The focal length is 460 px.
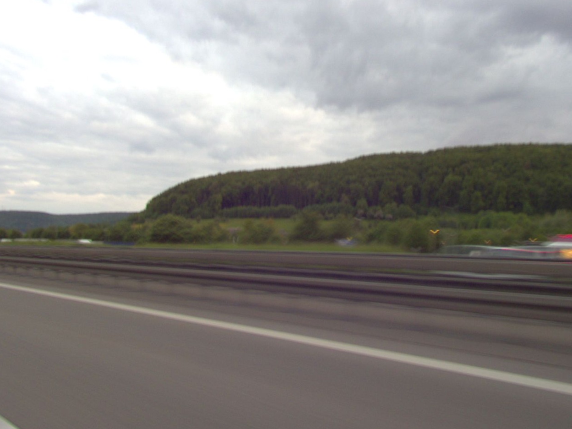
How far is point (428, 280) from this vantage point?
968 centimetres

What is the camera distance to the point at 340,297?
25.0 feet

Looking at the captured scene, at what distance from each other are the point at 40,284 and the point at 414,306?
44.4 feet

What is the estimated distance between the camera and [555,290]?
7.89 meters

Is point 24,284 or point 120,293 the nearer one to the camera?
point 120,293

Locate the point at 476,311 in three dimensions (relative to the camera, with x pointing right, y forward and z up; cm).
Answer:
(259, 623, -128)

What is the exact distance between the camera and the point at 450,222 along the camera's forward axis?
133 feet

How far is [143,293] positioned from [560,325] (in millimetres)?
10271

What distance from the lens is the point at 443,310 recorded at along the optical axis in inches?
256

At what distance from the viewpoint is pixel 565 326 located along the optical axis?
5636 mm

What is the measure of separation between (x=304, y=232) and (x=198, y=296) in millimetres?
67377

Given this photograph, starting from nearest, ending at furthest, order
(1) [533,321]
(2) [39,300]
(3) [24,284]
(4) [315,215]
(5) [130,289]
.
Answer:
(1) [533,321] < (2) [39,300] < (5) [130,289] < (3) [24,284] < (4) [315,215]

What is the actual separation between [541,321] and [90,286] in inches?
505

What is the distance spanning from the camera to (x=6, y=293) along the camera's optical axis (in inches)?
504

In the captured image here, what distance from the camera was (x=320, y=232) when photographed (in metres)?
79.5

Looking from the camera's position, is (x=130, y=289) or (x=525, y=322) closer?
(x=525, y=322)

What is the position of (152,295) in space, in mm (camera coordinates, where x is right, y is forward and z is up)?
(-3445, 11684, -2047)

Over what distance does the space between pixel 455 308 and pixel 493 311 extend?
20.2 inches

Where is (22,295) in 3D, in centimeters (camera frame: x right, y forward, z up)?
(-728, 1239, -216)

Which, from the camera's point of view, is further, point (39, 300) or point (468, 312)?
point (39, 300)

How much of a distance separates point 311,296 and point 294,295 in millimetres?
370

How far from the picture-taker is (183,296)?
11.9 metres

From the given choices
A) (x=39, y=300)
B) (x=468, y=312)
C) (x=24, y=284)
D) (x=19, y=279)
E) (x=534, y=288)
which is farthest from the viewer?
(x=19, y=279)
